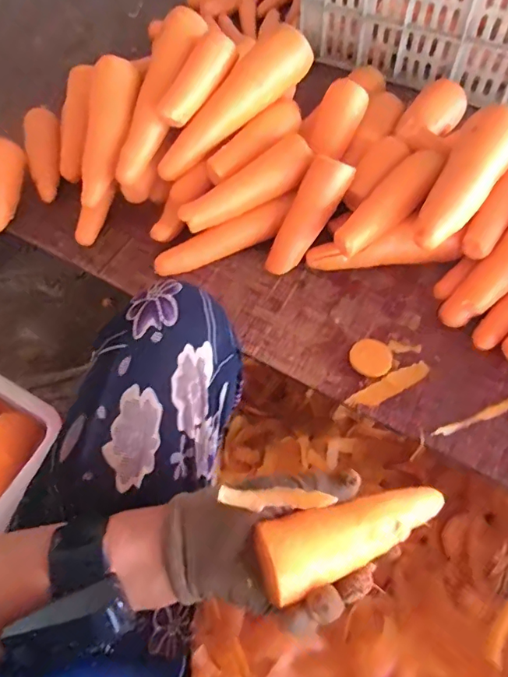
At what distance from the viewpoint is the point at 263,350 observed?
0.51 meters

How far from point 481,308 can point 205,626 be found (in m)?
0.40

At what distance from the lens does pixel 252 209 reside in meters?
0.54

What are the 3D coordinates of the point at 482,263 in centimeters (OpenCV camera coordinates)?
(23.1, -7.6, 48.8)

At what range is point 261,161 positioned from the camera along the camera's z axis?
0.52 meters

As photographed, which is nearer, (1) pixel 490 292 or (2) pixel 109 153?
(1) pixel 490 292

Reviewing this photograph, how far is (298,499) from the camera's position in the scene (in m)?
0.32

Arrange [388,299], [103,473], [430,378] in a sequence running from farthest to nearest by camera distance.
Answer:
[388,299] > [430,378] > [103,473]

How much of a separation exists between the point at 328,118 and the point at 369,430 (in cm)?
35.9

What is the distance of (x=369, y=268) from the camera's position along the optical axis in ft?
1.80

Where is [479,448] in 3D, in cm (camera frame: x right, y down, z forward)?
(20.5, 10.0, 44.0)

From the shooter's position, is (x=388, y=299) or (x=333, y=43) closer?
(x=388, y=299)

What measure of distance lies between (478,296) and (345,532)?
29.2cm

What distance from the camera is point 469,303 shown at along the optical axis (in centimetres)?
48.2

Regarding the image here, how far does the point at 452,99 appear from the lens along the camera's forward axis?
0.61 m

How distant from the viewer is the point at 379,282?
54.1 centimetres

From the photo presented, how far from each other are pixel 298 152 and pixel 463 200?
0.579 feet

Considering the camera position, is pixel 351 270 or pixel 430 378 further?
pixel 351 270

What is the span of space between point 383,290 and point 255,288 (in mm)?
143

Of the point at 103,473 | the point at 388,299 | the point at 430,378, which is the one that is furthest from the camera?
the point at 388,299

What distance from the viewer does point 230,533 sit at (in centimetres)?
31.1

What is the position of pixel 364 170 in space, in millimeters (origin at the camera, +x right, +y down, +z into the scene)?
(121, -184, 530)

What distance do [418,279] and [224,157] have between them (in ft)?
0.84
